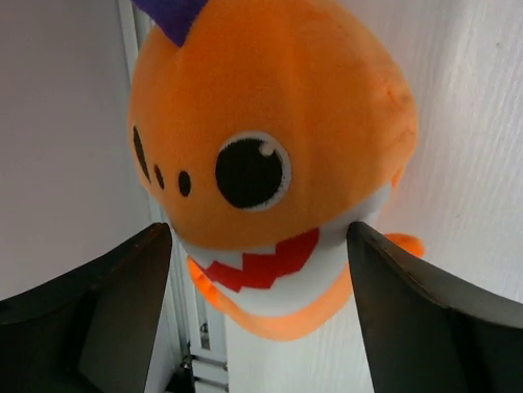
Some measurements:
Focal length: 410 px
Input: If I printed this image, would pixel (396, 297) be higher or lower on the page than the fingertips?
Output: lower
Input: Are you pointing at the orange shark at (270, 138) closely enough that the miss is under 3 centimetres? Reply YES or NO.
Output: NO
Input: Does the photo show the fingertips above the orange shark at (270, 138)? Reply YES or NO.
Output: NO
